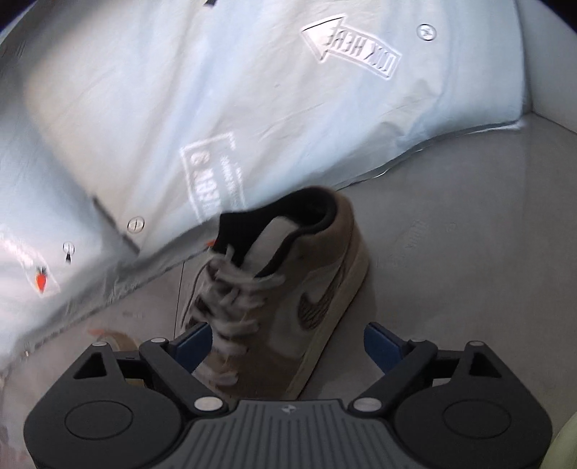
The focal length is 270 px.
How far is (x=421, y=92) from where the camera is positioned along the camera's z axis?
0.336 m

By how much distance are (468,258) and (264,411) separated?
242 millimetres

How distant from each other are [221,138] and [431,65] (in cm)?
36.0

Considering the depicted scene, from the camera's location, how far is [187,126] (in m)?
0.301

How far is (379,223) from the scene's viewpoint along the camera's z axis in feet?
0.960

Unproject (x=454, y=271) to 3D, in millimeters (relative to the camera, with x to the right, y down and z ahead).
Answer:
(153, 7, 214)

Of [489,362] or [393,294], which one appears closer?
[489,362]

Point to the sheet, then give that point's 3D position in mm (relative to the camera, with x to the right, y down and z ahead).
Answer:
[144,90], at (-177, -213, 246)

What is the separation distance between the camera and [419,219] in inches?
10.77

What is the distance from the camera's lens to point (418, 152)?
367 millimetres

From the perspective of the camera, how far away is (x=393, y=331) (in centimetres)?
20.3

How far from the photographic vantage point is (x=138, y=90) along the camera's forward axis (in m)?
0.242

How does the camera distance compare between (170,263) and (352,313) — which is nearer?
(352,313)

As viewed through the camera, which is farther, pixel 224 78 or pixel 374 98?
pixel 374 98

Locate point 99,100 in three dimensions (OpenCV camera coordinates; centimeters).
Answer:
(-23.5, -20.2, 22.7)

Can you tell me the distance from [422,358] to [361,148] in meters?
0.356

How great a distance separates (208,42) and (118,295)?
412 mm

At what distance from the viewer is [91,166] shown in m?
0.275
